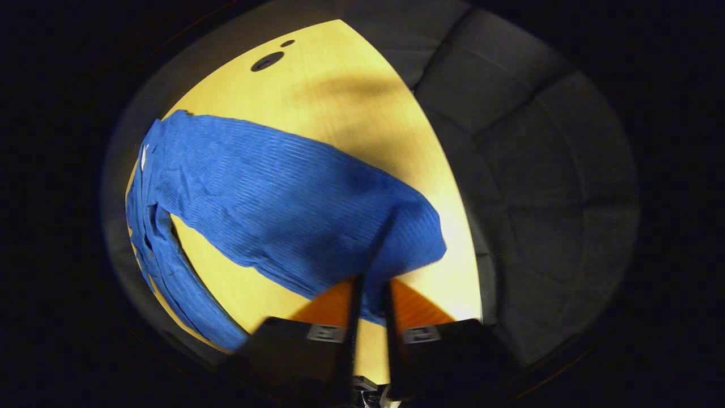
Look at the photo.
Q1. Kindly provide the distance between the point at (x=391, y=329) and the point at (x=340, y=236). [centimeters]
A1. 8.9cm

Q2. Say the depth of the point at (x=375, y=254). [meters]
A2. 0.134m

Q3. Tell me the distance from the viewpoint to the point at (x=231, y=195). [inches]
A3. 5.7in

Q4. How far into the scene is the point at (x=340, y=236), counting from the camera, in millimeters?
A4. 141mm

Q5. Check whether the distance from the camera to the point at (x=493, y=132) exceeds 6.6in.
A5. Yes

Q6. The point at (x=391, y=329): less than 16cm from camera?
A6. Yes

